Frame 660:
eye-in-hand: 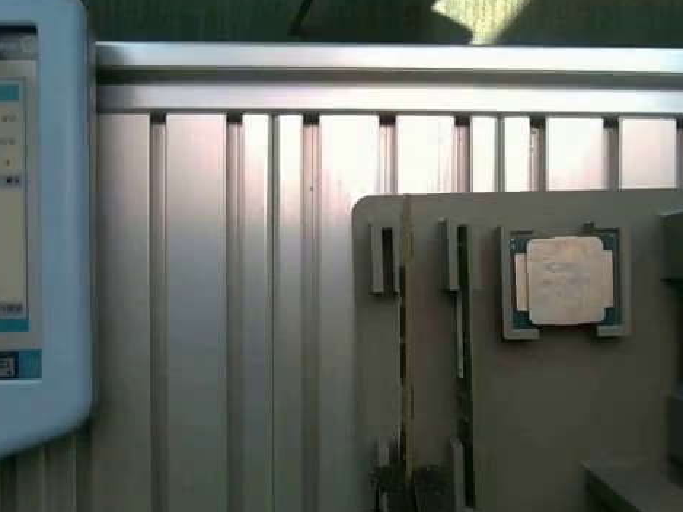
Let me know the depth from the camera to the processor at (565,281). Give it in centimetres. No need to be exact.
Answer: ~27 cm
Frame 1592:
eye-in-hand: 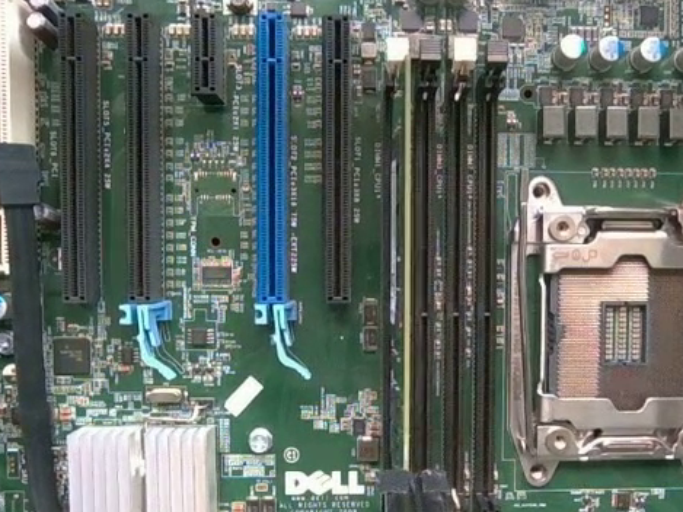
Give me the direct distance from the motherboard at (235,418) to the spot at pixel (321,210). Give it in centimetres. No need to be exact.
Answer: ~7 cm
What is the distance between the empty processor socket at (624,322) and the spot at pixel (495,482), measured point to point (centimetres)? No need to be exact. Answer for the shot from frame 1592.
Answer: ~7 cm
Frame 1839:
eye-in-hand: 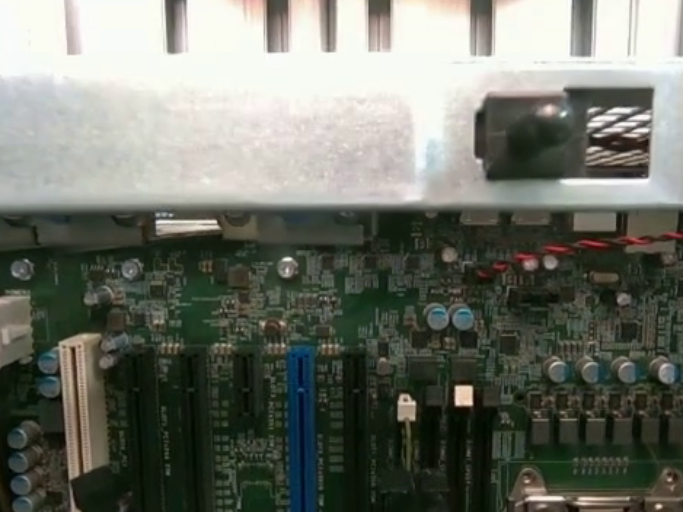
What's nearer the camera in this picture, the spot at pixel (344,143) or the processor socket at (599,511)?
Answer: the spot at pixel (344,143)
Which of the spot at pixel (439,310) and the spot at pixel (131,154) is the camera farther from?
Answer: the spot at pixel (439,310)
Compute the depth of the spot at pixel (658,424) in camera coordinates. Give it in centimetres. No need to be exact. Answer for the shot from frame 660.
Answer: ~28 cm
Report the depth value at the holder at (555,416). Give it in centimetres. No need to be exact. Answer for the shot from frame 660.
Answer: ~28 cm
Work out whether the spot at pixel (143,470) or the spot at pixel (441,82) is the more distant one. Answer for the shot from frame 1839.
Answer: the spot at pixel (143,470)
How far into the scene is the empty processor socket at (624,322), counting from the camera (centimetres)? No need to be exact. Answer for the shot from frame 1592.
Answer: ~18 cm
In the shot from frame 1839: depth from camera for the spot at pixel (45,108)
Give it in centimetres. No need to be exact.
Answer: ~6 cm
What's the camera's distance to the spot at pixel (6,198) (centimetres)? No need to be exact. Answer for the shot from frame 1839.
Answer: ~7 cm
